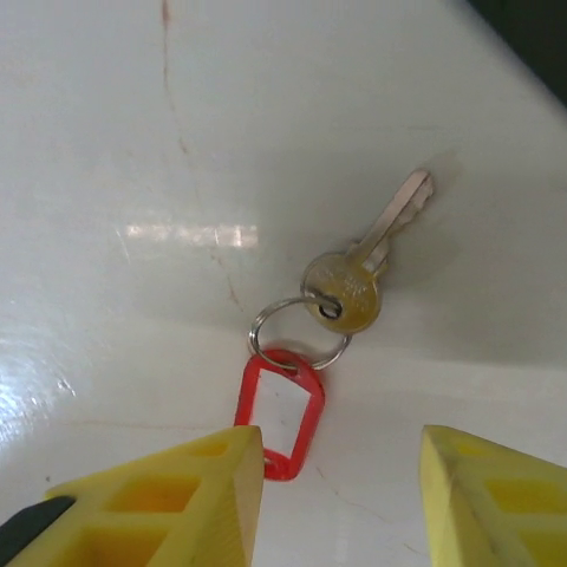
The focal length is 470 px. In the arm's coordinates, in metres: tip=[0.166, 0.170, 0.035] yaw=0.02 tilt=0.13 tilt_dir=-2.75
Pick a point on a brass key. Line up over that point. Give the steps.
Brass key: at (352, 287)
Going straight down, the gripper lands at: (353, 376)
Offset right in the image ≈ 0.000 m
Offset up in the image ≈ 0.027 m
Image right, in the arm's axes = (cos(yaw), sin(yaw)) = (cos(0.02), sin(0.02)) = (1.000, 0.020)
Image up, in the arm's axes = (-sin(yaw), cos(yaw)) = (-0.020, 1.000)
Move = offset right · image right + offset up · image up = 0.000 · (1.000, 0.020) + 0.027 · (-0.020, 1.000) = (-0.001, 0.027) m
Goal = tip + move = (0.166, 0.170) + (-0.001, 0.027) = (0.165, 0.197) m
Distance to move = √((-0.001)² + 0.027²) = 0.027 m
Lined up before moving (within 0.02 m)? 0.027 ≥ 0.02, so no
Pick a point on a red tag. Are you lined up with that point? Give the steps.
Red tag: at (281, 408)
Going straight down, the gripper lands at: (353, 376)
Offset right in the image ≈ -0.019 m
Offset up in the image ≈ -0.013 m
Image right, in the arm's axes = (cos(yaw), sin(yaw)) = (cos(0.02), sin(0.02)) = (1.000, 0.020)
Image up, in the arm's axes = (-sin(yaw), cos(yaw)) = (-0.020, 1.000)
Move = offset right · image right + offset up · image up = -0.019 · (1.000, 0.020) + (-0.013) · (-0.020, 1.000) = (-0.019, -0.013) m
Goal = tip + move = (0.166, 0.170) + (-0.019, -0.013) = (0.147, 0.157) m
Distance to move = √((-0.019)² + (-0.013)²) = 0.023 m
Lined up (within 0.02 m)? 0.023 ≥ 0.02, so no
